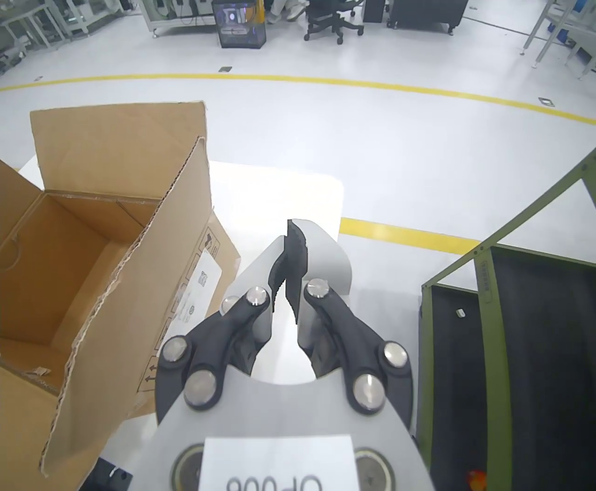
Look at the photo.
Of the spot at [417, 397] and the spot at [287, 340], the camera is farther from the spot at [417, 397].
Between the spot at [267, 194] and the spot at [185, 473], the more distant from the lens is the spot at [267, 194].
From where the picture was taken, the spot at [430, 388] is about 71 centimetres away.
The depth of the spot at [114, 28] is 285 centimetres.
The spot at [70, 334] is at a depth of 38 centimetres.
